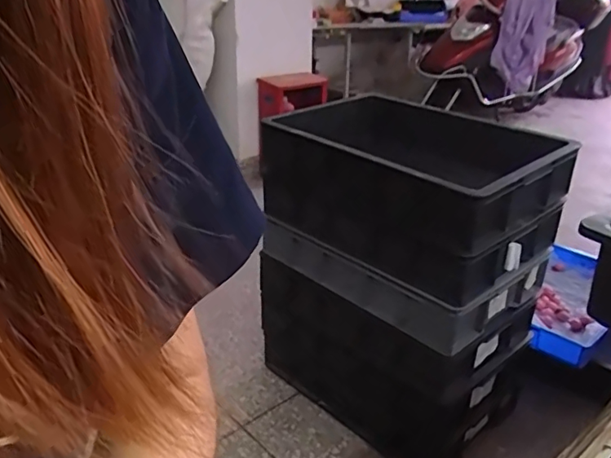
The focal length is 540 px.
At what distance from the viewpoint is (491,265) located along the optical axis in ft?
3.526

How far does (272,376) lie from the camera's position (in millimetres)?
1537

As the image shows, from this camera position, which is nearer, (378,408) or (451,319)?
(451,319)

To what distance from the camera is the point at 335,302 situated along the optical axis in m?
1.307

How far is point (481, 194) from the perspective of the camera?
0.934m

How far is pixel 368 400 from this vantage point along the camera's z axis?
1364mm

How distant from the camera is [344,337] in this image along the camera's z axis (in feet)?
4.373

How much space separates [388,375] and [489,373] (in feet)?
0.782

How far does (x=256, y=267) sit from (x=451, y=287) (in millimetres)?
619

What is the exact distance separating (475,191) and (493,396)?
695 mm

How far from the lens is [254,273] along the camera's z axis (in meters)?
1.512

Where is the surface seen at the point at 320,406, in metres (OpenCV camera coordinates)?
(0.042, 0.484, 1.460)

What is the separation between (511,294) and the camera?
1.235 meters

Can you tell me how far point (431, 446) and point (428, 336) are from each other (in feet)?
1.169

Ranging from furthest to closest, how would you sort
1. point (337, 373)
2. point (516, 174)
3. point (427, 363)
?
1. point (337, 373)
2. point (427, 363)
3. point (516, 174)

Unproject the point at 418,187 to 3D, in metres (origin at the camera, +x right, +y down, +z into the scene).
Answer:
(0.222, -0.083, 1.057)

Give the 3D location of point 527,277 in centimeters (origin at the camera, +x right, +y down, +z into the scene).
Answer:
(51.6, 11.3, 124.4)

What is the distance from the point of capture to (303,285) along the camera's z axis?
4.532ft

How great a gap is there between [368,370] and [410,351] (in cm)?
19.4

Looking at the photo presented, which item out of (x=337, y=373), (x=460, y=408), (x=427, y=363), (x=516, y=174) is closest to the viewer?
(x=516, y=174)

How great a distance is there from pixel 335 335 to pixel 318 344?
0.085 meters

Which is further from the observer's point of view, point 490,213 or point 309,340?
point 309,340

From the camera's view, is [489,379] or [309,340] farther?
[309,340]
